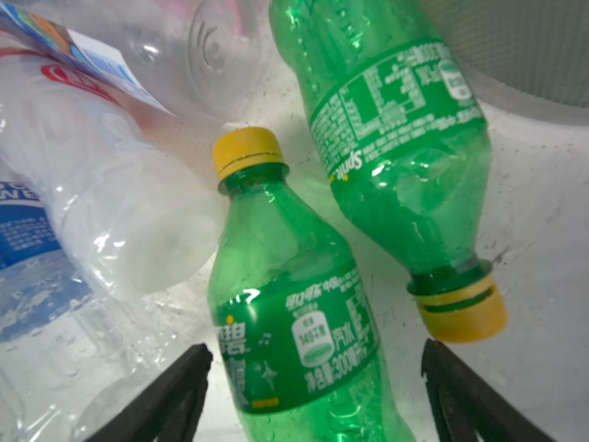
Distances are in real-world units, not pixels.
The distance from point (415, 175) to point (189, 402) is 10.3 cm.
Point (189, 402) lies at roughly 8.8 cm from the camera.
Point (574, 42) sits 7.6 cm from the camera.
